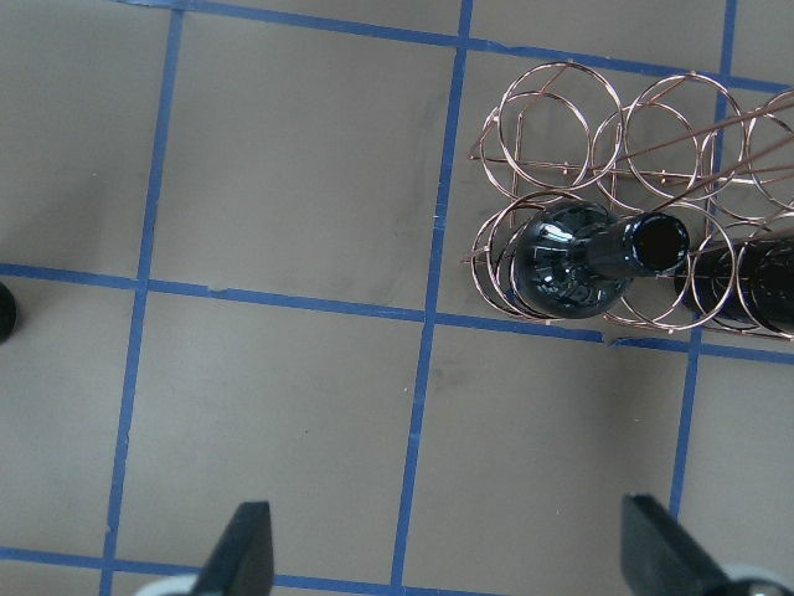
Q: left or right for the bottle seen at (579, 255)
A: right
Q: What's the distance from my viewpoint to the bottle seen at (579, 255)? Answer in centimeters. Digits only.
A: 31.3
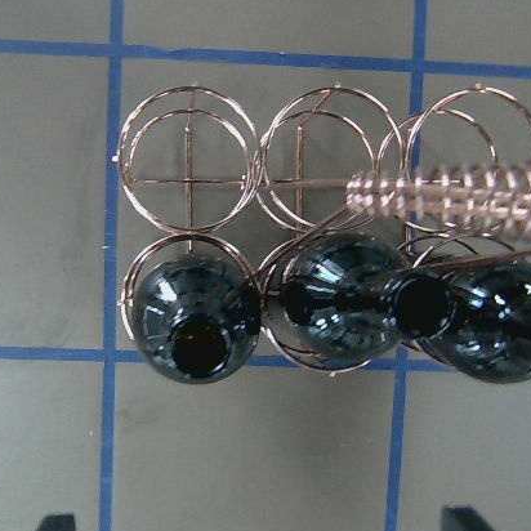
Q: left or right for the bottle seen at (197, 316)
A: left
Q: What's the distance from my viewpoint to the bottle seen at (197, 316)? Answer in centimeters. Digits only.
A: 22.2
